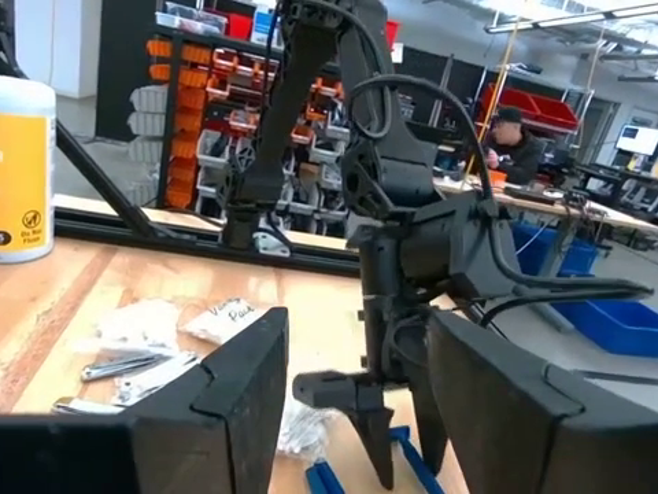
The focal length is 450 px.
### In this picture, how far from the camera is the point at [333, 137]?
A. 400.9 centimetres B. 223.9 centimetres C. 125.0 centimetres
B

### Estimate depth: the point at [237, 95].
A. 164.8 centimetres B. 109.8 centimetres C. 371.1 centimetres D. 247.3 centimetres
D

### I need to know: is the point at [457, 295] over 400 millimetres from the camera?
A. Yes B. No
B

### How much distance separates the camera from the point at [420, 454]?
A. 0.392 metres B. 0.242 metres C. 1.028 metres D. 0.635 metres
A

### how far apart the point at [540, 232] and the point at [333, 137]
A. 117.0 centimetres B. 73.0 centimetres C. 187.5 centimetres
C

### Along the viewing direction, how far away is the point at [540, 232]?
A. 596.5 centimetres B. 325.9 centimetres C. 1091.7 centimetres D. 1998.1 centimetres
B

